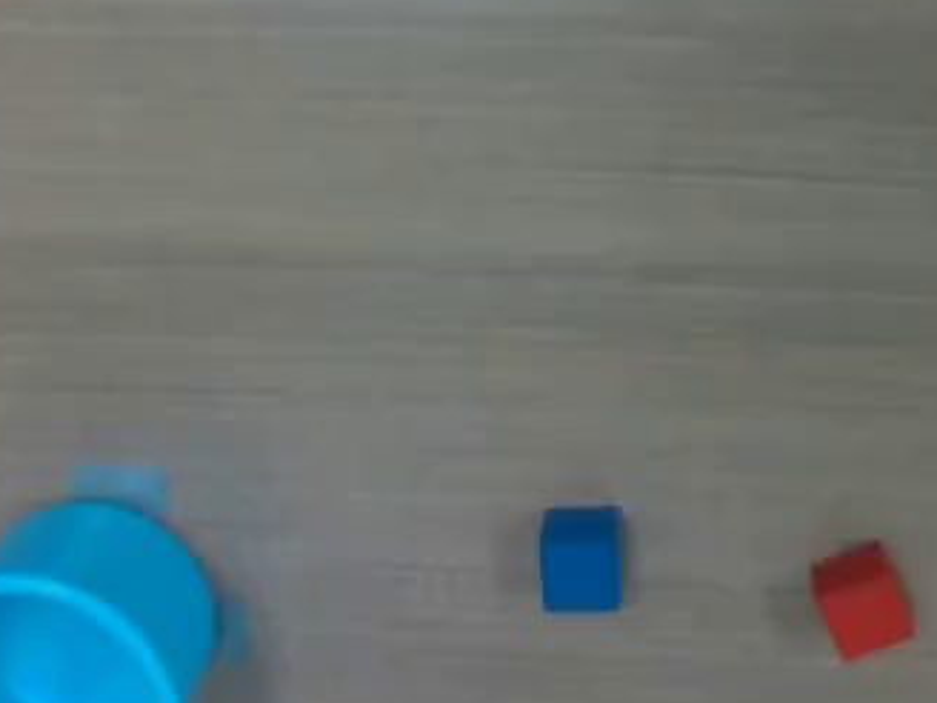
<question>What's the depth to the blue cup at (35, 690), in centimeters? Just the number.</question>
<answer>61.1</answer>
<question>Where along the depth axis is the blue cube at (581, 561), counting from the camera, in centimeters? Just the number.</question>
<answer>56.3</answer>
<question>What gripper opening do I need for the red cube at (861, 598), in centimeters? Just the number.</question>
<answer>2.9</answer>
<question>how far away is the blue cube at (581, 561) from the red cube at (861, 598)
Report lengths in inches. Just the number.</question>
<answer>3.6</answer>
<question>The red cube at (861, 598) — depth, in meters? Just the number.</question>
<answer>0.562</answer>
